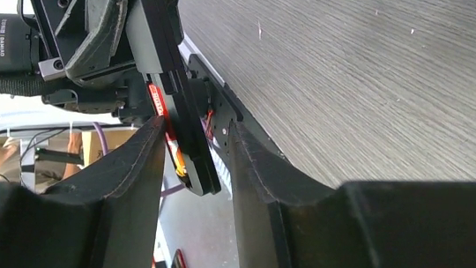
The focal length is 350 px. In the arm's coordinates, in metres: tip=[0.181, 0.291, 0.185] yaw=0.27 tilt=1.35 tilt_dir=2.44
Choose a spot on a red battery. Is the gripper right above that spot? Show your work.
Red battery: pixel (158, 101)
Spot straight below the gripper: (451, 120)
Gap right in the image ≈ -0.003 m
Gap up in the image ≈ 0.010 m
Image right, in the arm's axes = (cos(yaw), sin(yaw)) = (cos(0.27), sin(0.27)) = (0.964, 0.267)
Image up, in the arm's axes = (-sin(yaw), cos(yaw)) = (-0.267, 0.964)
Move = gap right × image right + gap up × image up = -0.003 × (0.964, 0.267) + 0.010 × (-0.267, 0.964) = (-0.006, 0.009) m
New position = tip + move = (0.181, 0.291) + (-0.006, 0.009) = (0.175, 0.300) m
Length of the move = √((-0.006)² + 0.009²) = 0.011 m
Lined up (within 0.02 m)? 0.011 < 0.02, so yes
